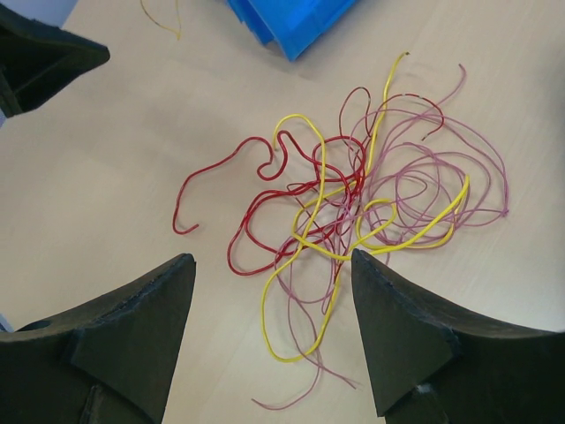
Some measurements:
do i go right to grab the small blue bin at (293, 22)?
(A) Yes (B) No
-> A
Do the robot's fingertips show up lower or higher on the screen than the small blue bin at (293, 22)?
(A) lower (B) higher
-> A
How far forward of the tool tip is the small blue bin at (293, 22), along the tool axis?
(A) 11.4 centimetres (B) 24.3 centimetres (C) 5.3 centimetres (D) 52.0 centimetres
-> B
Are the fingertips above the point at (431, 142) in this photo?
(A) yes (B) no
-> B
